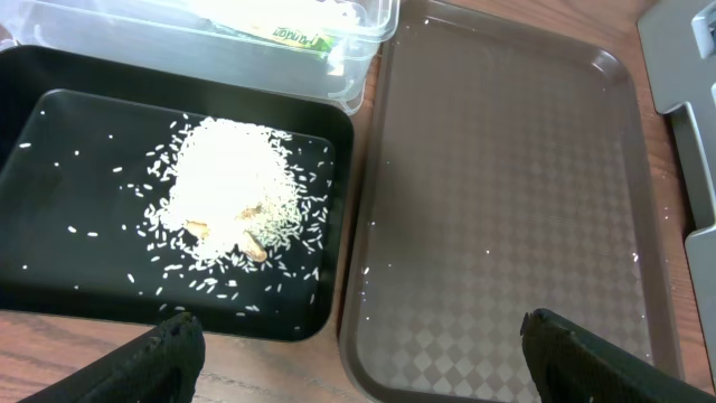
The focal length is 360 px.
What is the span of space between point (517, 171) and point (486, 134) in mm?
48

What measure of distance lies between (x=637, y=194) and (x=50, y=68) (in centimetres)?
55.6

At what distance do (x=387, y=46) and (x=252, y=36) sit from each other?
0.160 metres

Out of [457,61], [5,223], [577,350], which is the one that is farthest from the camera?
[457,61]

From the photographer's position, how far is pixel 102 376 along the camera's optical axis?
61 millimetres

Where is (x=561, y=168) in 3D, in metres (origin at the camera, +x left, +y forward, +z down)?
(-0.206, 0.373, -0.035)

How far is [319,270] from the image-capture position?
291 mm

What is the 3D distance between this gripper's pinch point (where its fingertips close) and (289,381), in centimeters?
20.1

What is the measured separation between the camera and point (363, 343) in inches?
11.00

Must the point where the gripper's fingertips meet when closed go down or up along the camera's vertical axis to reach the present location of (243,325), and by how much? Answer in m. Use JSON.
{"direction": "down", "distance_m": 0.057}

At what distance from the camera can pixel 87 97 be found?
303mm

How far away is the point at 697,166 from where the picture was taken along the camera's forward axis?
1.240ft

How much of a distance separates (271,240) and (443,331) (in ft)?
0.516

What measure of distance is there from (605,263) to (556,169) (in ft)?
0.333

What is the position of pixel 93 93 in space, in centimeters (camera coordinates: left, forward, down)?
(22.6, 30.4, -9.2)

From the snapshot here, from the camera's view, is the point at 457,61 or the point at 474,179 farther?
the point at 457,61

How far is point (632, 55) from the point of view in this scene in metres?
0.456

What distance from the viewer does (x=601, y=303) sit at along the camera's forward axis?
328mm

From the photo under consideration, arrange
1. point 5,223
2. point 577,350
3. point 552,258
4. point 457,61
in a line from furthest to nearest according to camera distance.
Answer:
point 457,61 > point 552,258 > point 5,223 > point 577,350

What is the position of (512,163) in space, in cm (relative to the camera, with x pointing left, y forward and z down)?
(-15.2, 36.3, -3.8)

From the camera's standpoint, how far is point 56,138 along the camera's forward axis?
0.939ft

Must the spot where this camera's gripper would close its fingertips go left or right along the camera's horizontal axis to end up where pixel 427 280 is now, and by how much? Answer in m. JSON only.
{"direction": "right", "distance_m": 0.057}

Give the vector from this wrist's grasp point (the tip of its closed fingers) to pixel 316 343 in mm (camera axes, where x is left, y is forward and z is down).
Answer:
(33, 180, 73)

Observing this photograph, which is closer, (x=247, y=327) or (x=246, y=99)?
(x=247, y=327)

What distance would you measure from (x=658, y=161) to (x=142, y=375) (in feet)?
1.668

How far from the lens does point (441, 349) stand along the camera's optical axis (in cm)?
28.8
